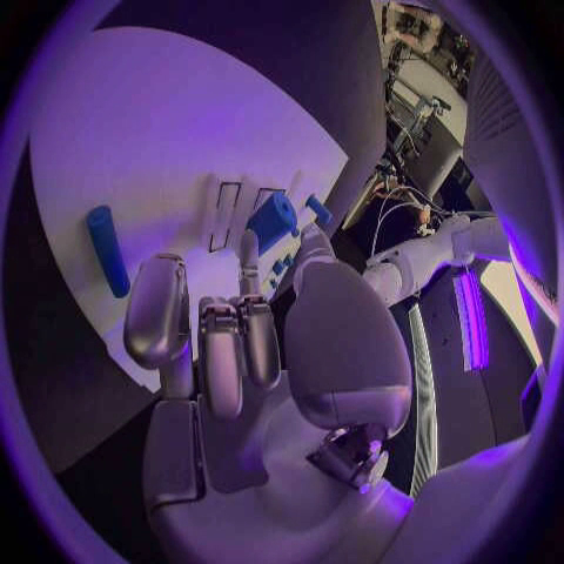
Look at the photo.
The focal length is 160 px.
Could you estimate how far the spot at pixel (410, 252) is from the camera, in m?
0.312 metres
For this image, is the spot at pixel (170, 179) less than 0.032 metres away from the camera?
no
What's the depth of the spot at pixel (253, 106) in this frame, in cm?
8.5 centimetres
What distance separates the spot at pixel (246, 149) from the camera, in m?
0.106 metres
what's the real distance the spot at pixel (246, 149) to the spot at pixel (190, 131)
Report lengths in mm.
48 millimetres
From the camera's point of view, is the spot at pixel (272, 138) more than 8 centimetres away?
yes
